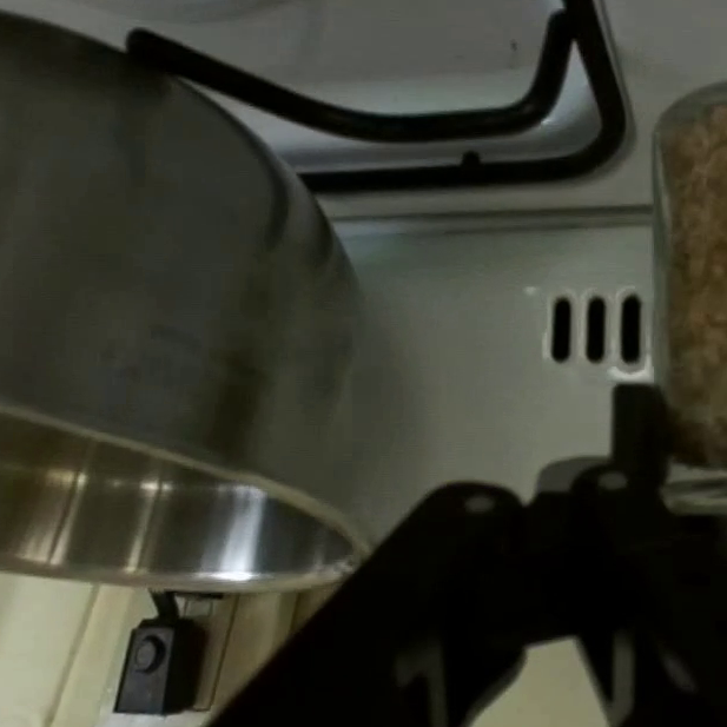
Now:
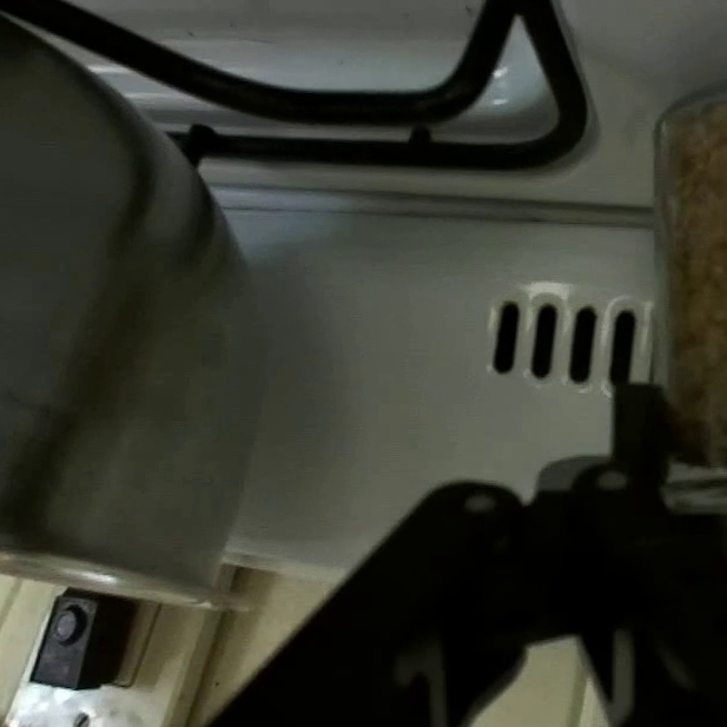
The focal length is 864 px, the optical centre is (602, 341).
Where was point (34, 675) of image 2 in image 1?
[118, 705]
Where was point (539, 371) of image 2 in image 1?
[593, 357]
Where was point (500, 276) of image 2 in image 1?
[553, 278]
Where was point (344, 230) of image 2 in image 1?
[402, 251]
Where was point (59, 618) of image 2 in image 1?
[137, 648]
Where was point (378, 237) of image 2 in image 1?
[435, 254]
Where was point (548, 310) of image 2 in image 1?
[597, 303]
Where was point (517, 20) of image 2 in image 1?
[574, 43]
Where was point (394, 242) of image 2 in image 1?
[449, 257]
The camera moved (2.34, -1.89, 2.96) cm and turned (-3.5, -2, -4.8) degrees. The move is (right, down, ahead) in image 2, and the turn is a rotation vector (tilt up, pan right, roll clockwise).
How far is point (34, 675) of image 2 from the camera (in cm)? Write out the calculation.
Match in image 1: (118, 705)
Lens distortion: small
Corrected for the turn = (118, 705) rotated by (3.5, 2, 4.8) degrees = (142, 600)
Parallax in x = 142 - 34 = 108 px
Pixels from centre = 142 - 602 = -460 px
Depth = (focal length * move right - pixels from centre * move ahead) / parallax = (864 * 2.34 - (-460) * 2.96) / 108 = (2021.76 - (-1361.6)) / 108 = 3383.36 / 108 = 31.3 cm
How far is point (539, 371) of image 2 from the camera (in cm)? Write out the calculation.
Match in image 1: (593, 357)
Lens distortion: small
Corrected for the turn = (593, 357) rotated by (3.5, 2, 4.8) degrees = (624, 305)
Parallax in x = 624 - 539 = 85 px
Pixels from centre = 624 - 602 = 22 px
Depth = (focal length * move right - pixels from centre * move ahead) / parallax = (864 * 2.34 - 22 * 2.96) / 85 = (2021.76 - 65.12) / 85 = 1956.64 / 85 = 23.0 cm
